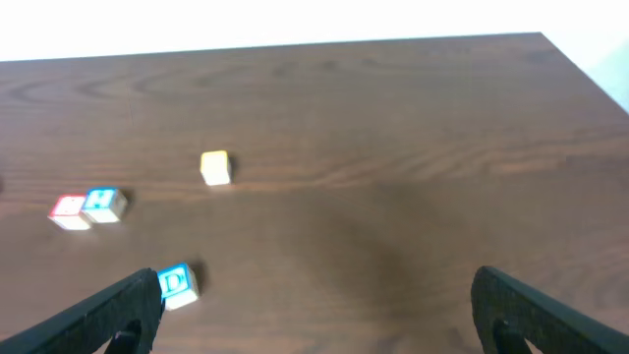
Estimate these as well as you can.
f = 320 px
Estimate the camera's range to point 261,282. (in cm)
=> 33.8cm
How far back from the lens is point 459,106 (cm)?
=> 51.1cm
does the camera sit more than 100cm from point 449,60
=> No
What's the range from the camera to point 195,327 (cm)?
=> 31.1cm
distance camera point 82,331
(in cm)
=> 6.7cm
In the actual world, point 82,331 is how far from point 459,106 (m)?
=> 0.547m
